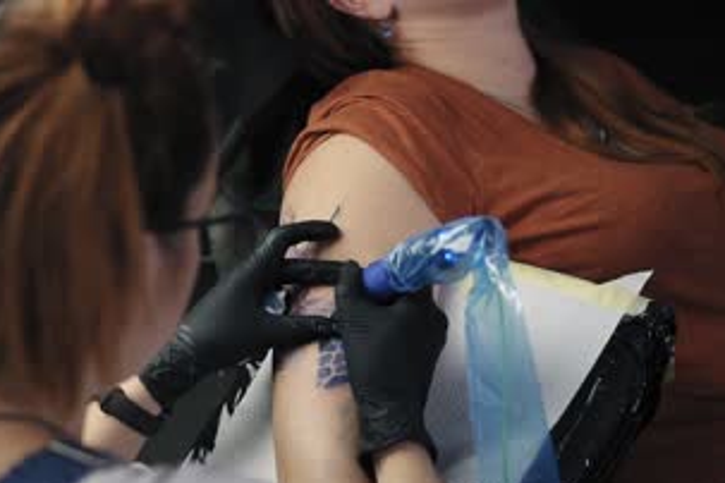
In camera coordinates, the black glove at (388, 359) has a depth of 1.68 m.
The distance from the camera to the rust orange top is 1.93 m.
